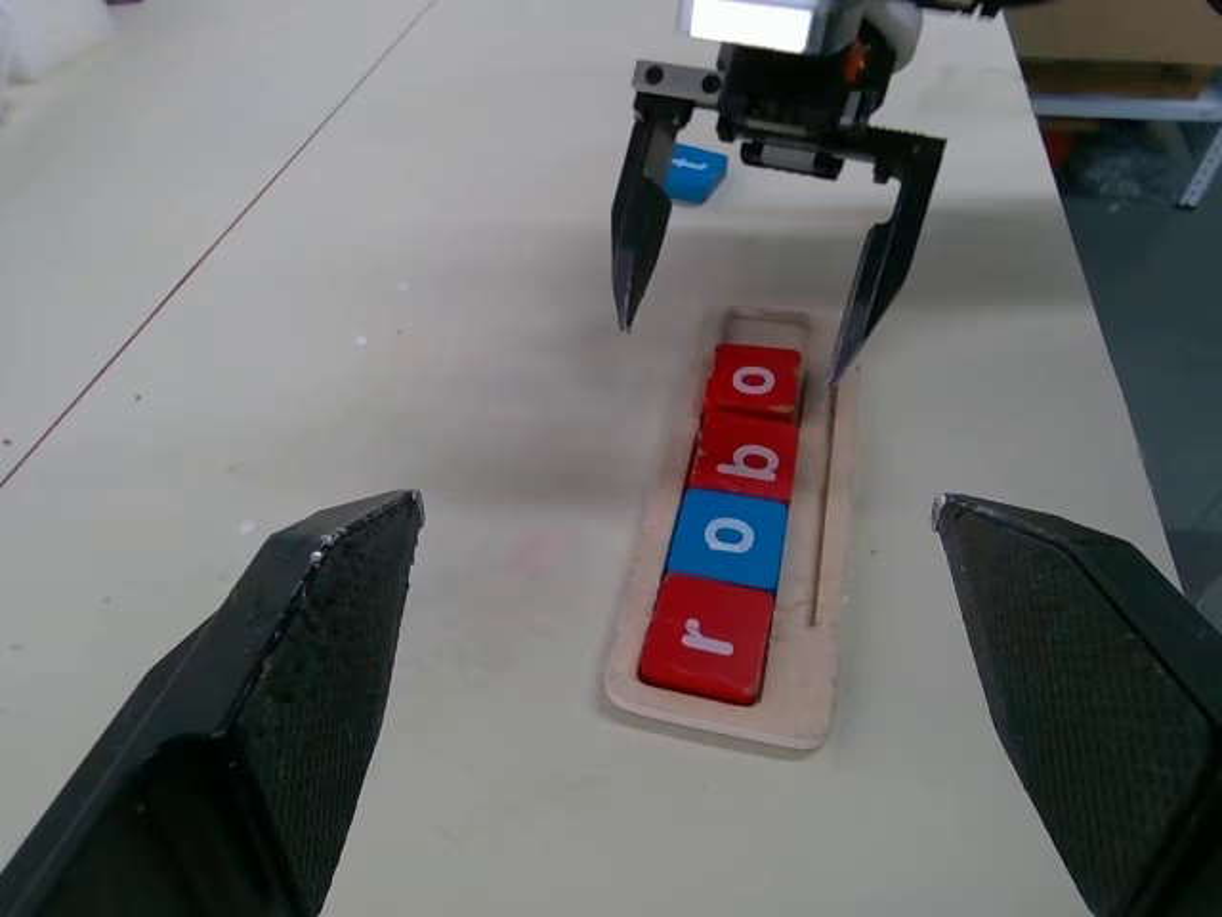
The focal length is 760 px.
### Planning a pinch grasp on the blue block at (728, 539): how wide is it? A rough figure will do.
3 cm

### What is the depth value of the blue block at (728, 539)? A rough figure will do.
22 cm

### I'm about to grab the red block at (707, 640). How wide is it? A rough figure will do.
3 cm

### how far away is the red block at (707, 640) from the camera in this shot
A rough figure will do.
20 cm

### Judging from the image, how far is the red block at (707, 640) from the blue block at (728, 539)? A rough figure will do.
3 cm

